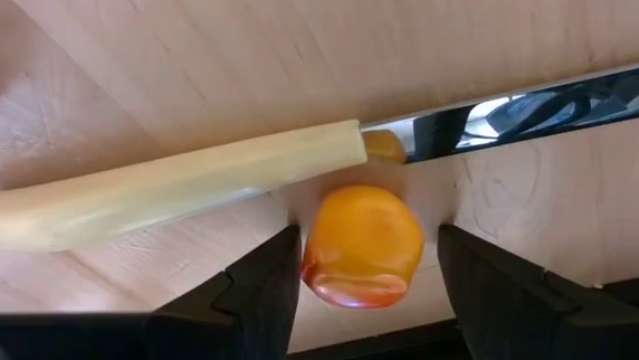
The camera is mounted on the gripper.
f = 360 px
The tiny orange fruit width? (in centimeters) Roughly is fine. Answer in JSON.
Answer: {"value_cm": 3}
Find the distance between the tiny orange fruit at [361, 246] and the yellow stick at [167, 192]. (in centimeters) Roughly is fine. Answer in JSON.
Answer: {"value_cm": 5}
